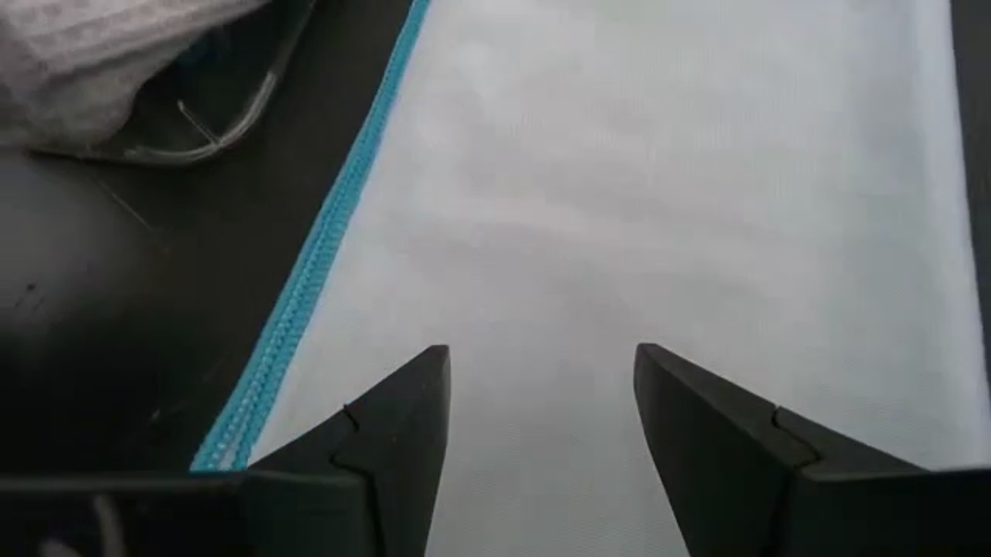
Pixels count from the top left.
Find: distance between gripper tips and the cloth at [666, 169]. Tell me briefly.

From the end effector fingertips to the cloth at [666, 169] it is 8.1 cm.

